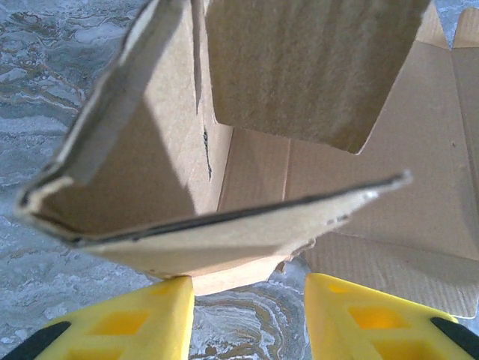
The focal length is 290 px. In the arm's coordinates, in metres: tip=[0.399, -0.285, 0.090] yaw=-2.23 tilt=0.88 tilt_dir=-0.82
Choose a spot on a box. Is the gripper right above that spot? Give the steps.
Box: pixel (212, 180)
Spot straight below the gripper: (222, 299)
Gap right in the picture ≈ -0.010 m
Gap up in the picture ≈ 0.059 m
Picture right, in the arm's axes = (cos(yaw), sin(yaw)) = (cos(-2.23), sin(-2.23)) = (-0.612, -0.790)
Picture up, in the arm's axes = (-sin(yaw), cos(yaw)) = (0.790, -0.612)
Move = gap right · picture right + gap up · picture up = -0.010 · (-0.612, -0.790) + 0.059 · (0.790, -0.612) = (0.053, -0.028) m
Target = tip + move = (0.399, -0.285) + (0.053, -0.028) = (0.452, -0.313) m
Distance to move = √(0.053² + (-0.028)²) = 0.060 m
Lined up (within 0.02 m)? 0.060 ≥ 0.02, so no
